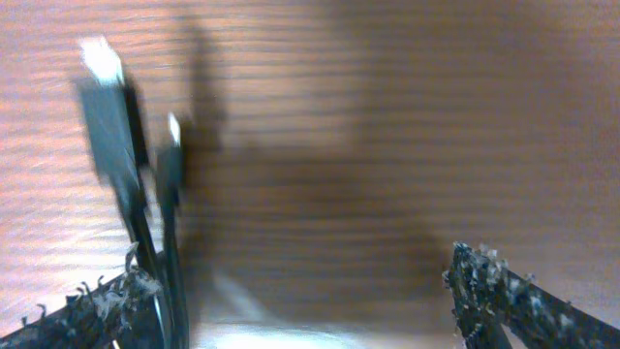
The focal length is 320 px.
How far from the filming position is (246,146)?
97 millimetres

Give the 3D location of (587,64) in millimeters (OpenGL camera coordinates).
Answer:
(88, 34, -98)

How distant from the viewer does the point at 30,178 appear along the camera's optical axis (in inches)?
3.78

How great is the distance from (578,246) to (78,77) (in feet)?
0.542

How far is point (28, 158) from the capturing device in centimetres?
9.6

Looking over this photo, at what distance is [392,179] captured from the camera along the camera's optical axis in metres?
0.098

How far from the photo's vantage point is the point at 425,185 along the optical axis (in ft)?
0.321

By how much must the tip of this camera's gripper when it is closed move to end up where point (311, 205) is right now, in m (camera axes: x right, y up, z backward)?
(0.002, 0.025, -0.003)

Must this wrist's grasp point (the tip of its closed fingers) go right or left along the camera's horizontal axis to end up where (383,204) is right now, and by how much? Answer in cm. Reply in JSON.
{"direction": "right", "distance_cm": 2.4}

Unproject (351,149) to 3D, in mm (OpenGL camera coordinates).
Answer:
(14, 7, -98)

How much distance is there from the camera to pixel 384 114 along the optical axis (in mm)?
98

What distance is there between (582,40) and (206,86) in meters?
0.118

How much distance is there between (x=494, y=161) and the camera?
9.8 centimetres

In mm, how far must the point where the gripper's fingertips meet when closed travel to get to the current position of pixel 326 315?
12

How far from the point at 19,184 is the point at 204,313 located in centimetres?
7.0

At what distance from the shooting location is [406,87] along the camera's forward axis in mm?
97

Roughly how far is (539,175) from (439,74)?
0.045 m

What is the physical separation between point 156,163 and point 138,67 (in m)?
0.030

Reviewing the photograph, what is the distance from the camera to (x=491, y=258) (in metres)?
0.099

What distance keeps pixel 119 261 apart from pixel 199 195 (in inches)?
1.27

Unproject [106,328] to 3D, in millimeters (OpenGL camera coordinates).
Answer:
(-47, -36, -72)
